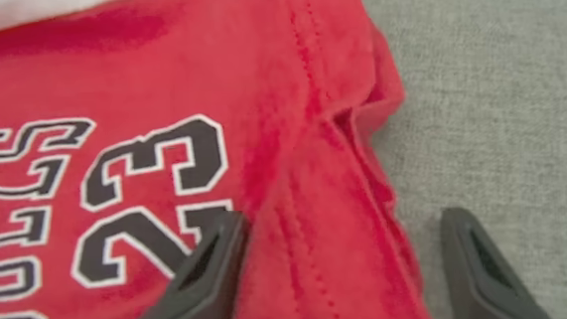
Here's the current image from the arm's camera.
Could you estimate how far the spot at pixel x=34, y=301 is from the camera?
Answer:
It's roughly 9.2 cm from the lens.
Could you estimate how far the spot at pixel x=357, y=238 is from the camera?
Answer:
It's roughly 9.2 cm from the lens.
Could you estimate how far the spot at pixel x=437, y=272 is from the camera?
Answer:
It's roughly 9.5 cm from the lens.
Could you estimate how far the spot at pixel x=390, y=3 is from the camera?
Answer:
It's roughly 15.8 cm from the lens.
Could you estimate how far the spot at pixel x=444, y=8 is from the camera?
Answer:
It's roughly 15.3 cm from the lens.
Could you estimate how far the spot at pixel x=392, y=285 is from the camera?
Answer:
It's roughly 8.7 cm from the lens.
